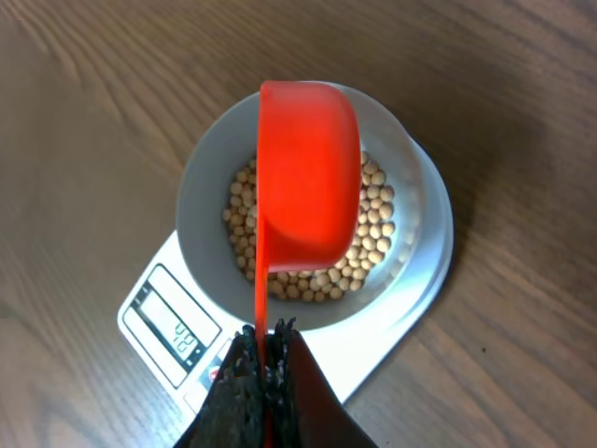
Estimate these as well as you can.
From the camera, how far is the spot at pixel (60, 103)? Use meters. Format: JSON
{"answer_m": 0.361}
Distance to the spot at pixel (455, 142) exceeds distance to the spot at pixel (325, 203) by how much? Use meters. Format: JSON
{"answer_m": 0.143}
What distance is the spot at pixel (219, 29) from the camera at? Use meters. Format: JSON
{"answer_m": 0.322}
